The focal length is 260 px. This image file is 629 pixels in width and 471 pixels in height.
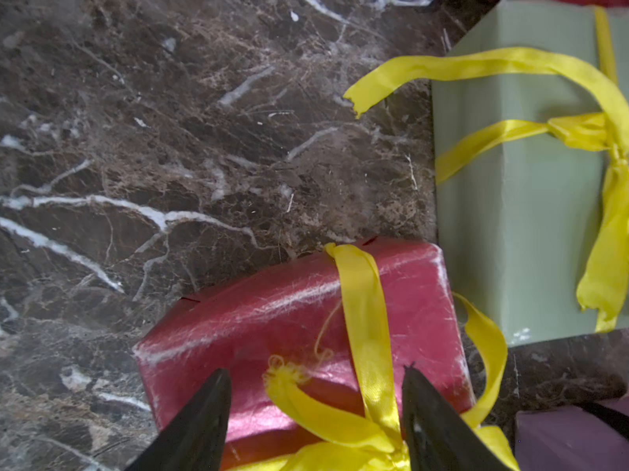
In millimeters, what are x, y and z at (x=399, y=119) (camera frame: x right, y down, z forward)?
(62, -80, 194)

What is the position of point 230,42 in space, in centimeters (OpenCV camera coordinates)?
(-5.5, -11.8, 17.3)

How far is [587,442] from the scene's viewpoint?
182 mm

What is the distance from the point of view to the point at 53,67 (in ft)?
0.509

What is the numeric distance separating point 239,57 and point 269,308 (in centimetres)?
15.7

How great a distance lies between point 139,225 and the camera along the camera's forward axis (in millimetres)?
164

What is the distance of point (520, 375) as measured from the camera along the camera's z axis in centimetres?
21.5

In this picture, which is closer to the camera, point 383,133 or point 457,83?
point 457,83

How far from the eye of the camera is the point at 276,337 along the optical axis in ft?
0.337

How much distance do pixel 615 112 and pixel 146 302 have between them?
0.895ft

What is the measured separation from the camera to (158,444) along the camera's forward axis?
0.209ft

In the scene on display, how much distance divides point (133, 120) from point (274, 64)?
0.095m

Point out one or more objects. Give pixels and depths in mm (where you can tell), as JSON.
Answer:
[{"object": "lilac box", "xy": [578, 444], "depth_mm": 181}, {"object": "olive green box", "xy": [533, 224], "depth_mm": 141}, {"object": "lengthwise band", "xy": [365, 327]}]

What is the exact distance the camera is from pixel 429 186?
0.200m

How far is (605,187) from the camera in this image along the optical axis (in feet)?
0.471

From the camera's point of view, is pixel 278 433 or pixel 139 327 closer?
pixel 278 433

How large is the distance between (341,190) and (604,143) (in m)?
0.142

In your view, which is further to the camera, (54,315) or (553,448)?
(553,448)
